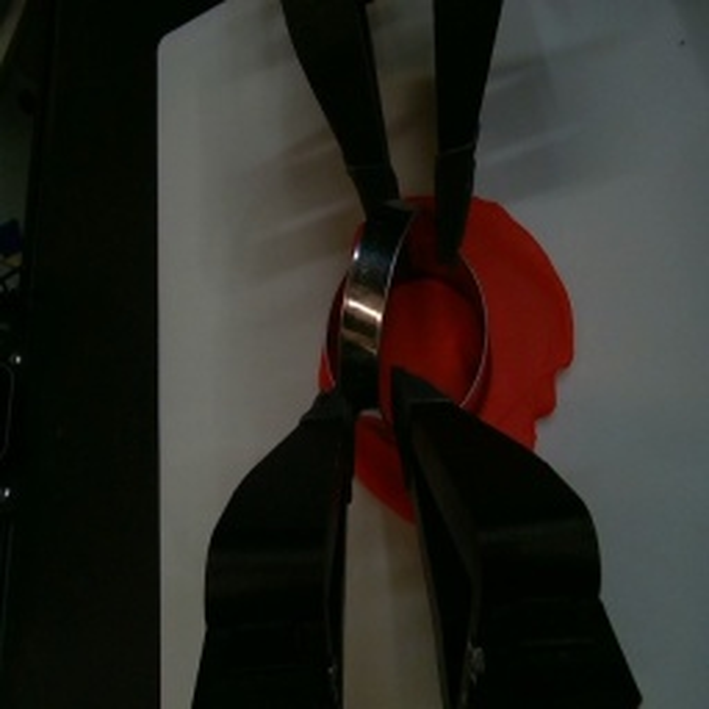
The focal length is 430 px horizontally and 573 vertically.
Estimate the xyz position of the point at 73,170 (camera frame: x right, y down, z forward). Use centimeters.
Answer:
(-17.3, -8.6, 26.7)

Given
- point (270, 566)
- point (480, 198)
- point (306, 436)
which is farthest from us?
point (480, 198)

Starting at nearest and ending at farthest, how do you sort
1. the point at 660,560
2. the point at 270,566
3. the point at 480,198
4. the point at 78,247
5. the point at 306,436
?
the point at 270,566 → the point at 306,436 → the point at 660,560 → the point at 480,198 → the point at 78,247

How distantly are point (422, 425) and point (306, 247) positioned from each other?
0.363 feet

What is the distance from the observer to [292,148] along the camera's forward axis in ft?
0.71

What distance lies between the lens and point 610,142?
0.17m

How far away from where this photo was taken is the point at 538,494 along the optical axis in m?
0.08

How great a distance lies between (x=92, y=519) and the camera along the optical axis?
8.26 inches

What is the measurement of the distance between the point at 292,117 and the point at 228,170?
1.54 inches

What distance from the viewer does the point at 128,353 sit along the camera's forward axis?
22.3 centimetres

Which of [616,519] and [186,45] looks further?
[186,45]

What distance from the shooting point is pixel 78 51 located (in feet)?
0.95

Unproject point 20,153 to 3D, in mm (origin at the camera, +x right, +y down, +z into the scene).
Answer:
(-221, -101, 286)

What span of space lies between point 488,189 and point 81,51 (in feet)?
0.92

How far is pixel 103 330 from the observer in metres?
0.23

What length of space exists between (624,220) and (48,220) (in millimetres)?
308

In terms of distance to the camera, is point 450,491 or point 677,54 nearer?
point 450,491

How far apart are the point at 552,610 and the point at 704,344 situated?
12.0 centimetres

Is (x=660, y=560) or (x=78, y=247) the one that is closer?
(x=660, y=560)

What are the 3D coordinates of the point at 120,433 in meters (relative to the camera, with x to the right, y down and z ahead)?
(-0.115, 0.029, 0.215)

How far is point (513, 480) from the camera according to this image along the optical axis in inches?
3.26

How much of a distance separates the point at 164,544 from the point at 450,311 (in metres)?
0.15

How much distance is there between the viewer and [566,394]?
155mm
